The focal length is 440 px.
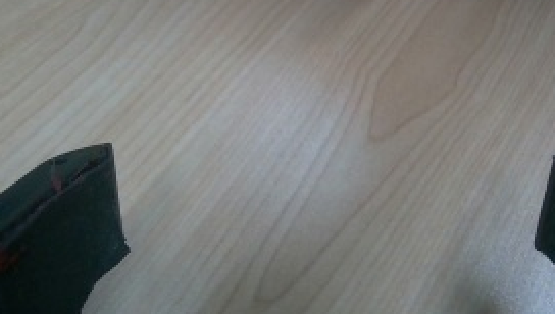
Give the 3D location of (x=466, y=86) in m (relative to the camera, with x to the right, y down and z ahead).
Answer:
(0.062, -0.023, 0.143)

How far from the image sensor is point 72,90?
16.6cm

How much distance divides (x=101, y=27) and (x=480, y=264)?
6.47 inches

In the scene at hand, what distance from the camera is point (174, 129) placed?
15.0cm

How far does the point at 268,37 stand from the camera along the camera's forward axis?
0.546ft

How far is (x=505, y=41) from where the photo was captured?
15.0 cm

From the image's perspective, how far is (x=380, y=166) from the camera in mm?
133

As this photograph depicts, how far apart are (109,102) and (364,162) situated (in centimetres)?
9.3

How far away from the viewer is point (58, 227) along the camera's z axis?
0.233 feet

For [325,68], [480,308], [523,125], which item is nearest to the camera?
[480,308]

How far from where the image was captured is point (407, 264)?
0.383ft

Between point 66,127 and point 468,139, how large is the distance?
13.5 centimetres

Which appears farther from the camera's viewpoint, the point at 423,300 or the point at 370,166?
the point at 370,166

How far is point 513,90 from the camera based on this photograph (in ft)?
0.459

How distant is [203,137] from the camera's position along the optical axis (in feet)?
0.482

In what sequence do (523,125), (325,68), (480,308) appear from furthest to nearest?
(325,68) → (523,125) → (480,308)

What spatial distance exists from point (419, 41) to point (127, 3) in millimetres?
122

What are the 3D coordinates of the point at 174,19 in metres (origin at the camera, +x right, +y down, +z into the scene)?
(-0.042, -0.056, 0.180)

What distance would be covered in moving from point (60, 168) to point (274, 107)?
8.3 centimetres

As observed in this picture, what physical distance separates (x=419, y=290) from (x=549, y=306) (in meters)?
0.031

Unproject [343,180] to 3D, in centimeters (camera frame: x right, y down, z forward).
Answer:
(2.0, 0.7, 13.2)

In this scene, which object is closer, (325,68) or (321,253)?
(321,253)

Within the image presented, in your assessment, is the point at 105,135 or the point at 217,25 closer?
the point at 105,135
